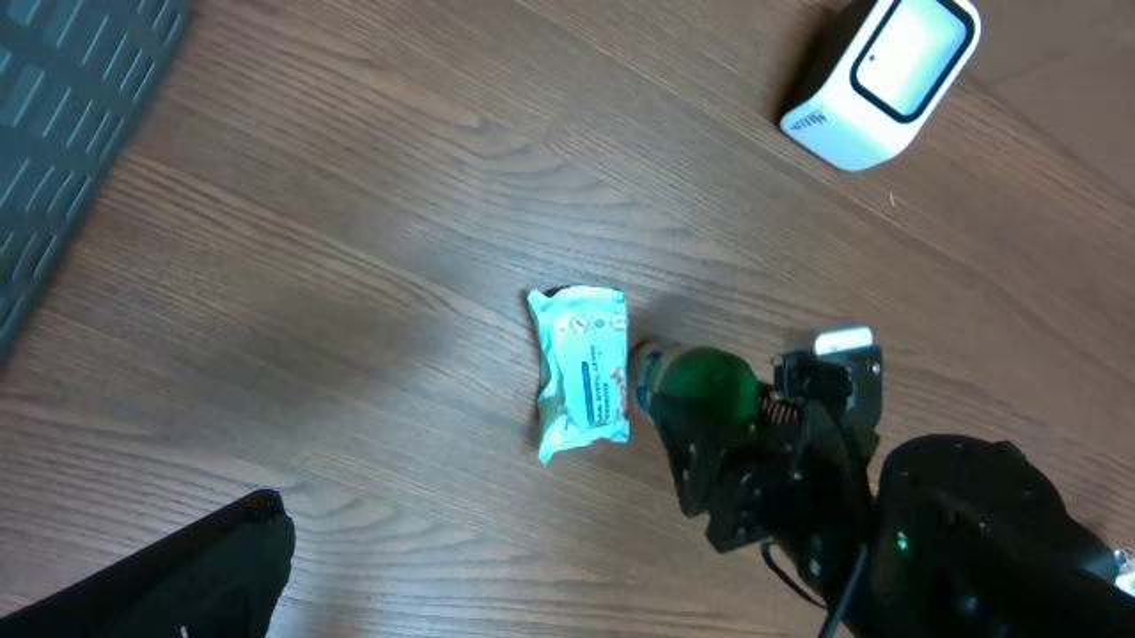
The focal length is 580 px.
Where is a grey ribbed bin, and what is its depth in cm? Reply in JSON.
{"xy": [89, 50], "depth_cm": 25.8}
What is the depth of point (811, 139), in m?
0.474
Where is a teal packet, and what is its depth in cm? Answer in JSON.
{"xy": [580, 321], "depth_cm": 42.2}
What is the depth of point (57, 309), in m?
0.352
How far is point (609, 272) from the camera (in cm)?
44.9
